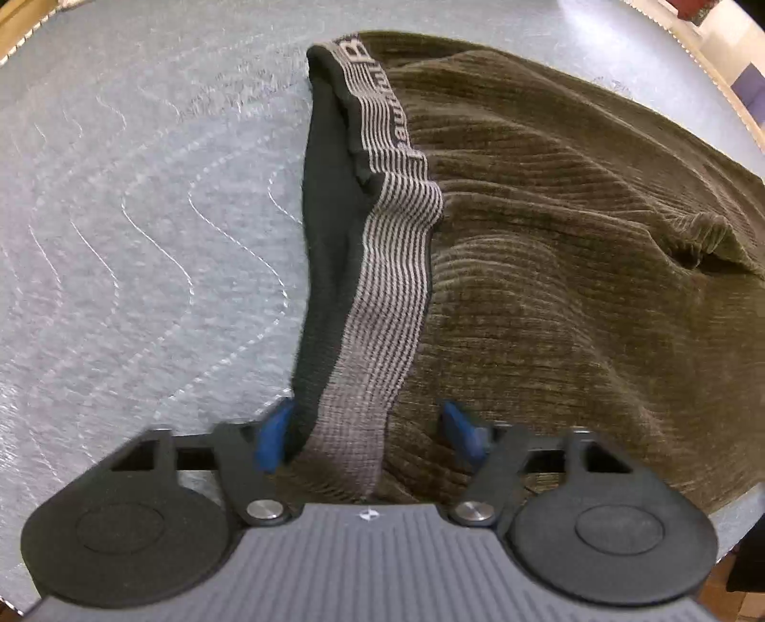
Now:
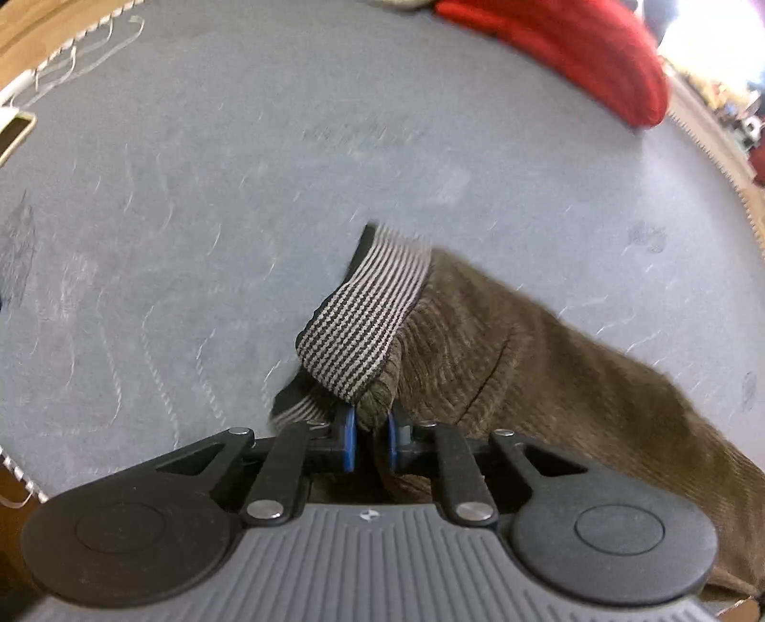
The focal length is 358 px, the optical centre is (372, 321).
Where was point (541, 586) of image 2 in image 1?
on the gripper
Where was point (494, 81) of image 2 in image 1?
out of view
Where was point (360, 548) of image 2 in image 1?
on the gripper
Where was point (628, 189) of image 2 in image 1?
[561, 45]
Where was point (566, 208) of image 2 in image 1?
hidden
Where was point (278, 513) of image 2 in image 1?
on the gripper
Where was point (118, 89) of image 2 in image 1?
out of view
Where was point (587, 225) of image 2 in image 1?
hidden
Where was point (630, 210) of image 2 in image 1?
[573, 65]
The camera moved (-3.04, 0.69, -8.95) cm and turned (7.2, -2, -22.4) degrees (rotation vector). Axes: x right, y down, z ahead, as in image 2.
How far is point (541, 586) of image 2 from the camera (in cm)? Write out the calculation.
Same point in image 1: it moves with the camera, so can't triangulate
Depth by eye ≈ 4.1 cm
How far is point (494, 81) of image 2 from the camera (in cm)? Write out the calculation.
Same point in image 1: out of view, so can't triangulate
Depth by eye ≈ 45.5 cm
